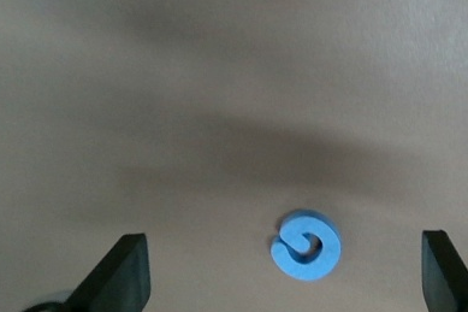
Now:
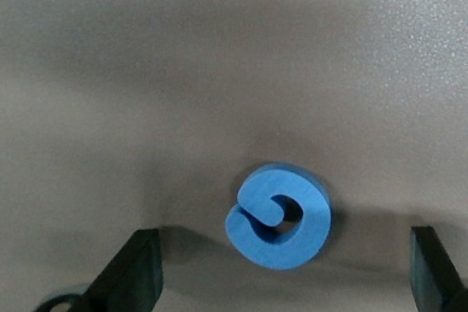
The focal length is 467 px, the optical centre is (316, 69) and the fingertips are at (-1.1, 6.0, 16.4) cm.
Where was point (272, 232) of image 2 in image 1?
[303, 256]
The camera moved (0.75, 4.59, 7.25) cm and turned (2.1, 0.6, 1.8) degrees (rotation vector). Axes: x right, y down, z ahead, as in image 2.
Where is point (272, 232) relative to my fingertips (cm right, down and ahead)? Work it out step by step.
Match in image 1: (303, 256)
Lens distortion: small
With the camera's turn undone = (303, 256) rotated by (-2.1, -0.6, -1.8) degrees = (304, 277)
Disparity in y = 277 - 232 = 45 px
Pixels from centre = 277 - 69 = 208 px
Depth = (focal length * move down - pixels from centre * move ahead) / disparity = (467 * 4.59 - 208 * 7.25) / 45 = (2143.53 - 1508) / 45 = 635.53 / 45 = 14.1 cm
Right of the camera = (x - centre x) * depth / focal length = (272 - 316) * 14.1 / 467 = -1.3 cm
Down from the camera = (y - centre y) * depth / focal length = (232 - 69) * 14.1 / 467 = 4.9 cm
Offset = (right, down, depth) - fingertips = (-1.3, 4.9, 14.1) - (-1.1, 6.0, 16.4) = (-0.2, -1.1, -2.3) cm
Between the fingers? maybe
